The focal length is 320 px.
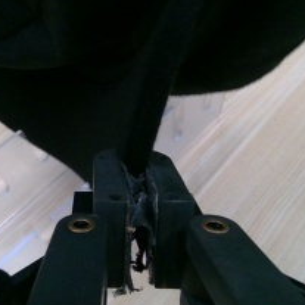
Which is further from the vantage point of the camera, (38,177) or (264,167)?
(264,167)

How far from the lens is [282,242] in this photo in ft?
0.767

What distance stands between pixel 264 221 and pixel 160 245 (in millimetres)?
181

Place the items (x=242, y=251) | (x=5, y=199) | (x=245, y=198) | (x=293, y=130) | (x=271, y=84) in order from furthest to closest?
(x=271, y=84) → (x=293, y=130) → (x=245, y=198) → (x=5, y=199) → (x=242, y=251)

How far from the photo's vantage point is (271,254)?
0.229 meters

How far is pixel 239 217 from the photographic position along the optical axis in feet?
0.804

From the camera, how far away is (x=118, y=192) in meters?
0.085

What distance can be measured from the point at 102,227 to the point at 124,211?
0.010 meters

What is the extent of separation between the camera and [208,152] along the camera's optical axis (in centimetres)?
28.3

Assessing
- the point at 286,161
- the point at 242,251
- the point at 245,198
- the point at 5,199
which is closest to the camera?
the point at 242,251

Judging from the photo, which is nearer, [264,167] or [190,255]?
[190,255]

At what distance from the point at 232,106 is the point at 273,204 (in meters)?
0.106

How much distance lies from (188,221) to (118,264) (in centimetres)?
2.0

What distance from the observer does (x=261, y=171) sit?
27.1cm

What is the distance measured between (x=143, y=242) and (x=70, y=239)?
28 millimetres

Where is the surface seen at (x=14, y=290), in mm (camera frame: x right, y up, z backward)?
(-25, -25, -54)

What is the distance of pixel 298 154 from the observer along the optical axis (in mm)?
283

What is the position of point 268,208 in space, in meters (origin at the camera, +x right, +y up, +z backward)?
(0.084, -0.042, -0.250)

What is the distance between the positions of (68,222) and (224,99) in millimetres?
275

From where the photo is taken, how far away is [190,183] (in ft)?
0.861

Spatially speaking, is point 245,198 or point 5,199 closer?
point 5,199

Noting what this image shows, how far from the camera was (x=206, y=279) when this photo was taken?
65mm

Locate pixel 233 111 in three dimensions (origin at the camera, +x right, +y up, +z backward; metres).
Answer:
(0.074, 0.038, -0.315)
